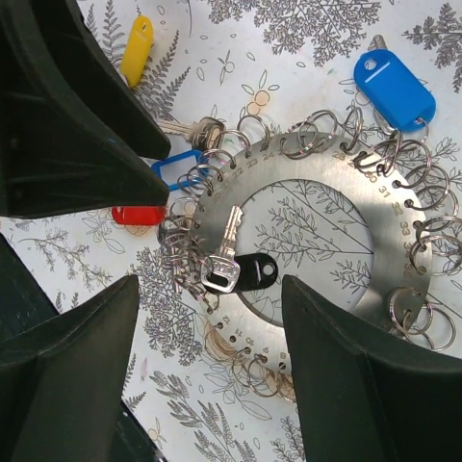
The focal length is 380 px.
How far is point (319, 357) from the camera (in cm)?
9.6
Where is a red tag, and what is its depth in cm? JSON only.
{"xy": [125, 216], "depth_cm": 27.2}
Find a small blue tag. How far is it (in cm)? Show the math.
Location: (395, 90)
Endpoints: (361, 55), (419, 119)
Span in pixels = √((419 − 361)² + (119 − 55)²) = 86 px
Real span ≈ 4.5 cm
Distance from the camera = focal length × real span ÷ span in pixels = 380 × 4.5 ÷ 86 = 19.9 cm
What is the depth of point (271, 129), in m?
0.23
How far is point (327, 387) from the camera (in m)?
0.09
